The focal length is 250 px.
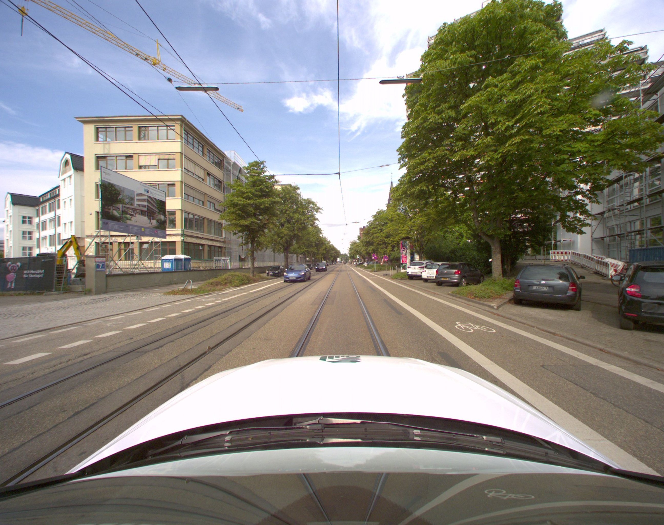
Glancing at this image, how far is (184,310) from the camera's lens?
8.69m

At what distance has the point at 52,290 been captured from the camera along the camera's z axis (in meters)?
13.0

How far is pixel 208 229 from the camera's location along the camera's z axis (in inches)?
1672

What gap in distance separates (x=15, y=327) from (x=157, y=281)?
10755mm

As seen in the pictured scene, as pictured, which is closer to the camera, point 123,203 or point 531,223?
point 123,203

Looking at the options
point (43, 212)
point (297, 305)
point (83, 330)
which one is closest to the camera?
point (83, 330)

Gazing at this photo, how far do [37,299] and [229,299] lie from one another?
8766mm

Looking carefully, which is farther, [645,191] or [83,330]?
[645,191]

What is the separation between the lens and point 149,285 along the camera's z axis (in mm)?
16359

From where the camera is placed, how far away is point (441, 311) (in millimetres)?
7618

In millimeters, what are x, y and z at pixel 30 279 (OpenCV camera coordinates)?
(-16089, 952, 13069)

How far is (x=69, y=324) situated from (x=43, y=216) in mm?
86858

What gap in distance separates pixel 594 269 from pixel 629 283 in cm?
1731

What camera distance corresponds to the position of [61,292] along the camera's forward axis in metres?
12.9

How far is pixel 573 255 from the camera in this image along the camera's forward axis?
21.4m

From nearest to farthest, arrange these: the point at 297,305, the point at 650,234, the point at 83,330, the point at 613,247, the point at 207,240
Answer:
the point at 83,330, the point at 297,305, the point at 650,234, the point at 613,247, the point at 207,240

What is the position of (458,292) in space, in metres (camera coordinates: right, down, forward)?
(5.26, 1.34, 10.75)

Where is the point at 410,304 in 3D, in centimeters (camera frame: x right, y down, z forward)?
(263, 155, 890)

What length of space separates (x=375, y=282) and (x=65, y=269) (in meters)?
19.7

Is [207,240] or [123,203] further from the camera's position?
[207,240]

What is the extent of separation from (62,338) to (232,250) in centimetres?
4220

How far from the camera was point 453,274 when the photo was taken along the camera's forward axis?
1438cm

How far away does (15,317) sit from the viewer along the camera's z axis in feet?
25.8
